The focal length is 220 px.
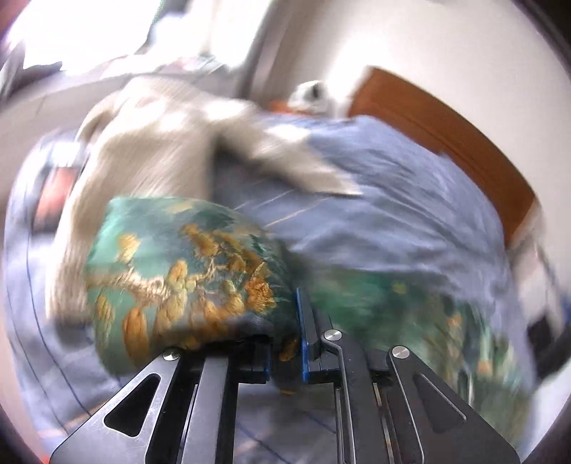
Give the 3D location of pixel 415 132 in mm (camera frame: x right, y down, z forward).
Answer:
(967, -768, 1280)

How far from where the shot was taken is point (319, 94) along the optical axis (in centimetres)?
158.6

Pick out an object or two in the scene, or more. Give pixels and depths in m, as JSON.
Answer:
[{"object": "cream knitted blanket", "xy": [153, 142], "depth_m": 0.264}]

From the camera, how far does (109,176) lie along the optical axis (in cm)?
21.0

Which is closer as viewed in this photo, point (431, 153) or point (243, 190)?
point (243, 190)

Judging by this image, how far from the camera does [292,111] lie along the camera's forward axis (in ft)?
5.055

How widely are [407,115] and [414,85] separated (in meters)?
0.273

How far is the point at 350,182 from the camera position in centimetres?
56.3

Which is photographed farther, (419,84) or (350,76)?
(350,76)

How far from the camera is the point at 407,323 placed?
23.6cm

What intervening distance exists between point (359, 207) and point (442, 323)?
0.957 feet

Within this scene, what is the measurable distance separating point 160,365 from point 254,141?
416mm

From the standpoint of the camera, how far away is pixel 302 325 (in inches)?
3.11

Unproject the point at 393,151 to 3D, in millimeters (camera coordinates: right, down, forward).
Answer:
(667, -521, 1160)

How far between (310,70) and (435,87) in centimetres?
113.9

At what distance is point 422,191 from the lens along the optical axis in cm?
92.2

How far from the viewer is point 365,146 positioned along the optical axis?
106.0 cm

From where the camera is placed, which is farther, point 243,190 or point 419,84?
point 419,84
